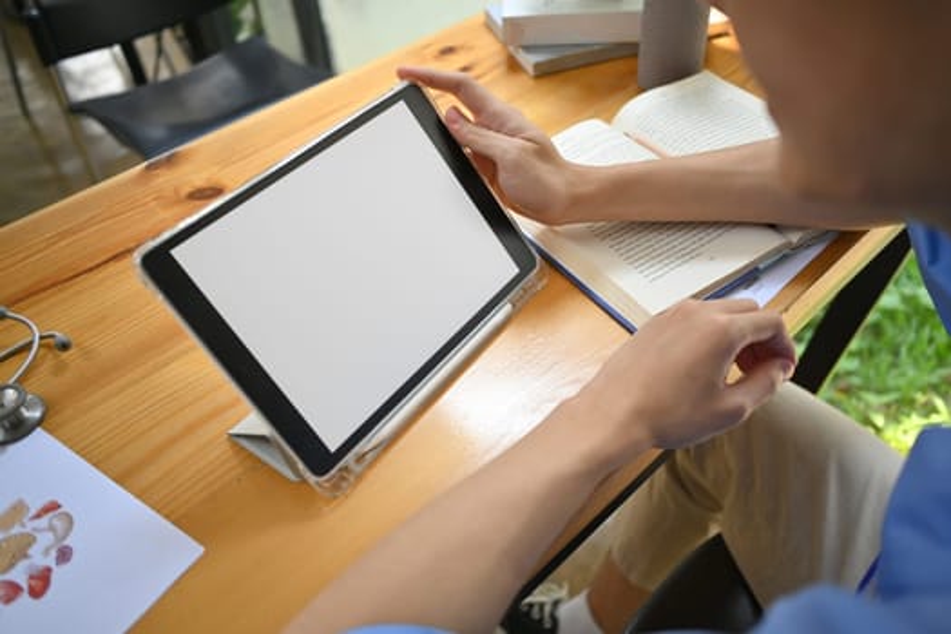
**Check whether the tablet measures more than 0.11 metres from side to side. True or false?**
True.

